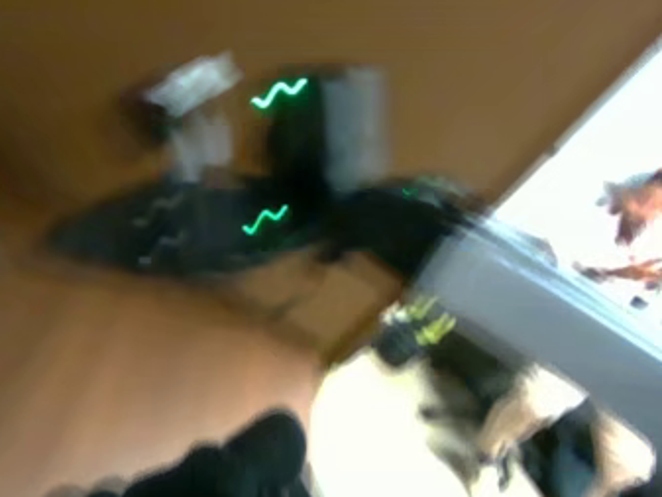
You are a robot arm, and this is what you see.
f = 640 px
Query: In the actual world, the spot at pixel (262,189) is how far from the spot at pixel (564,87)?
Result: 17.1 in.
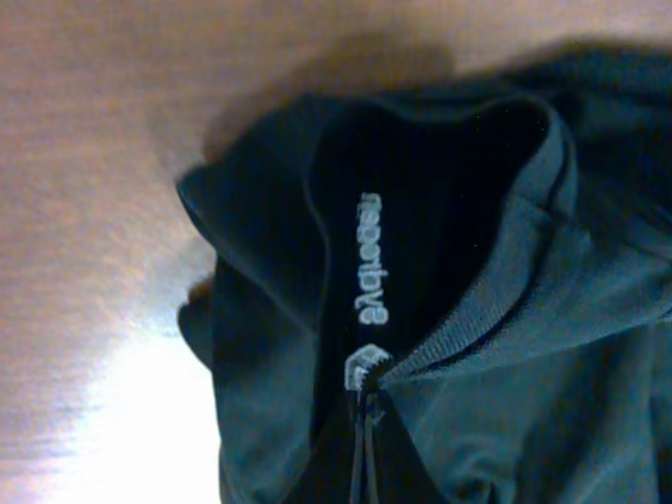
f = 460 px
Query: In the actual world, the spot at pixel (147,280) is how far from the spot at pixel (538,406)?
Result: 8.5 in.
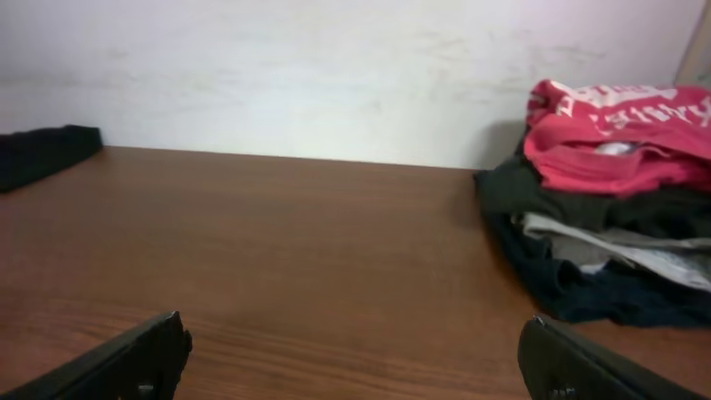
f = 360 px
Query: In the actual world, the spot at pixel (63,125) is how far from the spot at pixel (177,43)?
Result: 12.9 in.
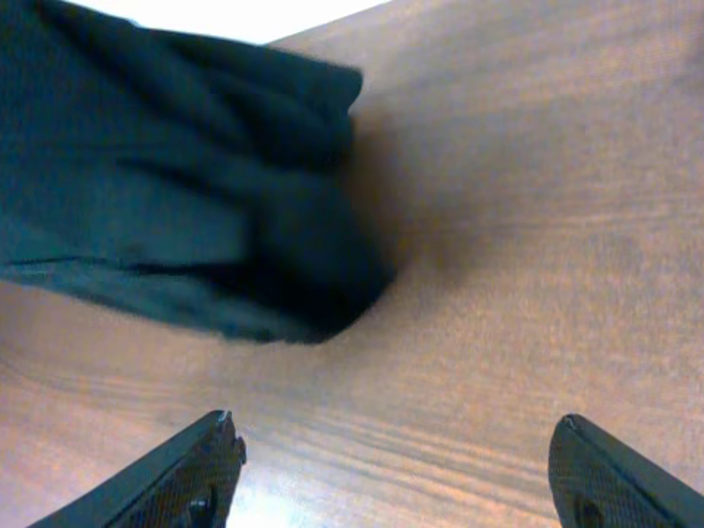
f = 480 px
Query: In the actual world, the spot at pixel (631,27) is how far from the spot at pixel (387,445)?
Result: 13.0 in.
